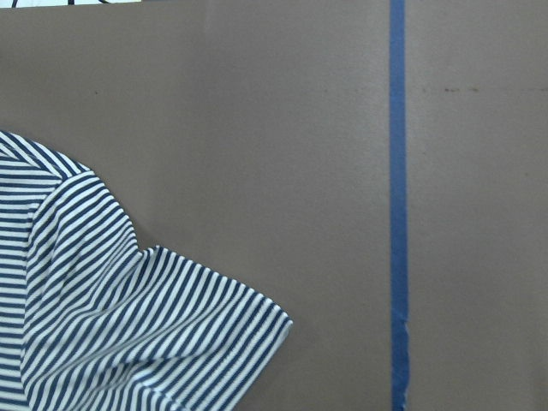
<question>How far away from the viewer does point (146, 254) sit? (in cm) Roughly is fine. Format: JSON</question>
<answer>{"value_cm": 25}</answer>
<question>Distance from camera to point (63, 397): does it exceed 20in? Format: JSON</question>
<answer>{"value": false}</answer>
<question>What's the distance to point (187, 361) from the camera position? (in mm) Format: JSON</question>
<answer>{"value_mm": 229}</answer>
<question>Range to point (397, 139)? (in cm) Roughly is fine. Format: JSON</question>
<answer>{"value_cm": 26}</answer>
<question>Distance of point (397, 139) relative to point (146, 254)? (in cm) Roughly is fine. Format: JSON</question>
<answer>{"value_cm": 18}</answer>
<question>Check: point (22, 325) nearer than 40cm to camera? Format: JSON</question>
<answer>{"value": true}</answer>
